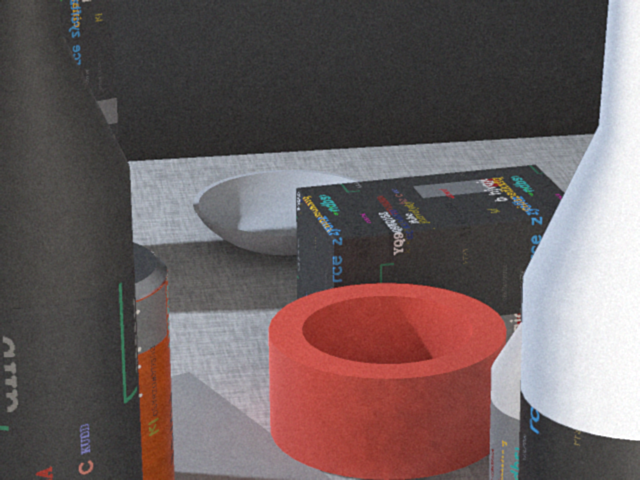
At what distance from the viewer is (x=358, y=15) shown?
4.780ft

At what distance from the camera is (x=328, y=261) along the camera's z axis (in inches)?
43.70

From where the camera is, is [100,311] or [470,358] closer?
[100,311]

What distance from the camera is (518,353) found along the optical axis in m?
0.919

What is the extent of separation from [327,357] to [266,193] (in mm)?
309

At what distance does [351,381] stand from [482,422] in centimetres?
6.6

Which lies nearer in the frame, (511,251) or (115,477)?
(115,477)

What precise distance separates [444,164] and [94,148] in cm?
60.1

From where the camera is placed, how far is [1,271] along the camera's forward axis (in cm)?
81.1

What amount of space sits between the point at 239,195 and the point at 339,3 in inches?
7.58

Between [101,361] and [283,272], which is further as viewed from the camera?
[283,272]

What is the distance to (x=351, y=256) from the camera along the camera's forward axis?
110.1 centimetres

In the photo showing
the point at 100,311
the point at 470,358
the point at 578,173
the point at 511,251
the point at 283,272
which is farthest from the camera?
the point at 283,272

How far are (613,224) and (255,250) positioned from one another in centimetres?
56.0

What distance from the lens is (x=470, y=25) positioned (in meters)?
1.470

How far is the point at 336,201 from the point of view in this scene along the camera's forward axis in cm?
114.2

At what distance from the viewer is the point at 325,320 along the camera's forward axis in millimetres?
1078

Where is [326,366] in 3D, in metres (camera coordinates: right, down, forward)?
(0.003, 0.054, 1.014)

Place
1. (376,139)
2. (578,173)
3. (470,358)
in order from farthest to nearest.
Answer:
(376,139)
(470,358)
(578,173)

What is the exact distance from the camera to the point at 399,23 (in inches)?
57.59

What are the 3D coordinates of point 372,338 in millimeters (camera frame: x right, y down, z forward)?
(24, 46, 1094)

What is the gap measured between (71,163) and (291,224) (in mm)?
494

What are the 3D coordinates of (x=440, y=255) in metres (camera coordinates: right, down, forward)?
(0.057, 0.007, 1.113)
